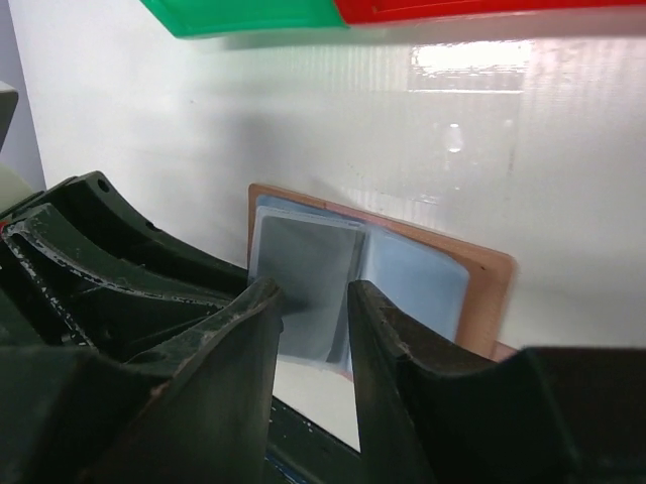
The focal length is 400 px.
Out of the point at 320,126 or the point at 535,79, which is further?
the point at 320,126

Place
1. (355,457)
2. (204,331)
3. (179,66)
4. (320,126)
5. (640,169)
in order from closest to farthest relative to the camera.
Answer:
(204,331) < (640,169) < (320,126) < (355,457) < (179,66)

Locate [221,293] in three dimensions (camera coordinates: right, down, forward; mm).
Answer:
(-52, 29, 208)

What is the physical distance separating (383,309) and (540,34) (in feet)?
0.38

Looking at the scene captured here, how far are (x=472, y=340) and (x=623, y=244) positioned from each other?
71 mm

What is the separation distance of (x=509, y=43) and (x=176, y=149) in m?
0.24

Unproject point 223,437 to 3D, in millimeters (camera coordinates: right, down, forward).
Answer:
(-17, 34, 68)

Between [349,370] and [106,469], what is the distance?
0.682ft

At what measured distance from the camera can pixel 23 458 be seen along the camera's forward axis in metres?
0.03

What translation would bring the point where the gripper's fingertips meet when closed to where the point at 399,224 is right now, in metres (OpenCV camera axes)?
(0.041, -0.026, 0.046)

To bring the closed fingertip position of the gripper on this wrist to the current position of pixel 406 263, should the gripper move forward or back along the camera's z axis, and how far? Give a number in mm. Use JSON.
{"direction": "forward", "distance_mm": 43}

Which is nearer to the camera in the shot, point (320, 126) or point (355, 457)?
point (320, 126)

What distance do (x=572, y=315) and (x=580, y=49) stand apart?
97mm

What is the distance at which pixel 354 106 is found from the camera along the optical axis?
0.643ft

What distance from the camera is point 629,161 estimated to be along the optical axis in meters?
0.13

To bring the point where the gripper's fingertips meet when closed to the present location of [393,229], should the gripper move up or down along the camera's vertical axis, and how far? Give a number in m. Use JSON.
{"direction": "up", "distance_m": 0.023}

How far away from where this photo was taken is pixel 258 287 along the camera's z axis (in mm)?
129

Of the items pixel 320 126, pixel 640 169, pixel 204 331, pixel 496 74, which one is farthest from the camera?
pixel 320 126

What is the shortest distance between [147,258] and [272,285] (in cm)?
10.9

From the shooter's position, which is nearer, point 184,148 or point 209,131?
point 209,131

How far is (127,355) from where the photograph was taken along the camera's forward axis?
18.5 cm

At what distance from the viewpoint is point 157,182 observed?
33.5cm

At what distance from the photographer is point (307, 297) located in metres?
0.23

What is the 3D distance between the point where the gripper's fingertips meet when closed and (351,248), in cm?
6.5

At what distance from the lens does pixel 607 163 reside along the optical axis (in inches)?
5.38

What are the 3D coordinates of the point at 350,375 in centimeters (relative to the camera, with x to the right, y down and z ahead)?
(1.8, 8.1, 23.6)

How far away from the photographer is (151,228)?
22.1cm
